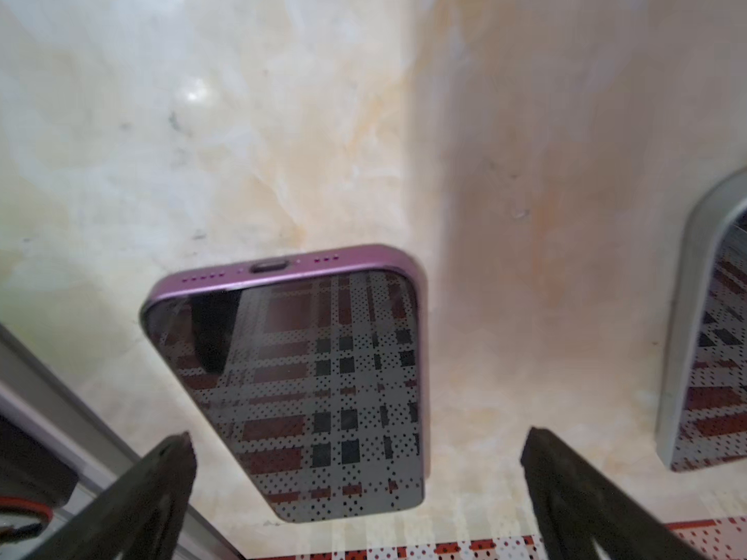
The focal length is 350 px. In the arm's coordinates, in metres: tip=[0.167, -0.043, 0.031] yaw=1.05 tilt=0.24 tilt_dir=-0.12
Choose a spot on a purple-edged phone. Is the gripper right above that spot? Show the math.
Purple-edged phone: pixel (289, 340)
Spot straight below the gripper: (348, 380)
Gap right in the picture ≈ -0.017 m
Gap up in the picture ≈ 0.020 m
Picture right, in the arm's axes = (cos(yaw), sin(yaw)) = (cos(1.05), sin(1.05)) = (0.498, 0.867)
Picture up, in the arm's axes = (-sin(yaw), cos(yaw)) = (-0.867, 0.498)
Move = gap right · picture right + gap up · picture up = -0.017 · (0.498, 0.867) + 0.020 · (-0.867, 0.498) = (-0.026, -0.005) m
New position = tip + move = (0.167, -0.043) + (-0.026, -0.005) = (0.141, -0.048) m
Distance to move = √((-0.026)² + (-0.005)²) = 0.026 m
Lined up (within 0.02 m)? 0.026 ≥ 0.02, so no
